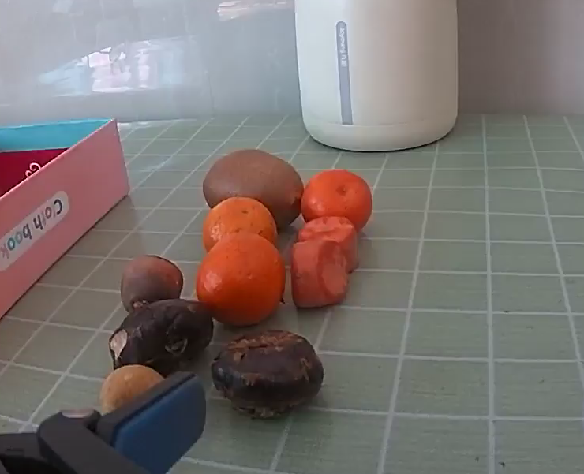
From the camera, how far is the spot at pixel [404, 176]? Give it in cm. A rough figure will do.
Maybe 39 cm.
What's the camera-distance offset of the spot at pixel [462, 35] beyond the spot at pixel [567, 329]? Give it in cm. A rough figure will do.
It's 27 cm farther away.
The spot at pixel [571, 72] or the spot at pixel [261, 42], which one's closer?
The closer one is the spot at pixel [571, 72].
Is the spot at pixel [464, 133] less than 30 cm away from where the picture was taken?
No
i need the depth for the spot at pixel [73, 150]
Give it in cm. A rough figure will do.
That's 35 cm.
